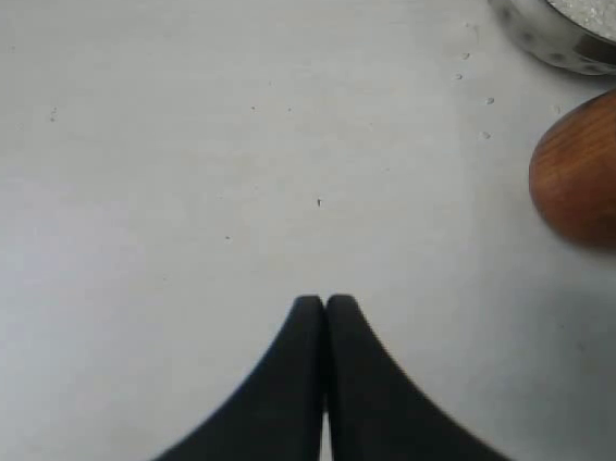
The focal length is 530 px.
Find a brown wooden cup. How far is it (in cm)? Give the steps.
Position in the image: (584, 194)
Edge pixels: (599, 97), (599, 247)
Span in the image = 247 - 97 = 150 px
Physical span ≈ 6.9 cm
Depth = focal length * physical span / span in the image = 530 * 6.9 / 150 = 24.4 cm
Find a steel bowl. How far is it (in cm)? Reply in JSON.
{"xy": [533, 23], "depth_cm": 26.0}
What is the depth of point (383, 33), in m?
0.305
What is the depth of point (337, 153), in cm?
28.3
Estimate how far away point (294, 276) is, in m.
0.264
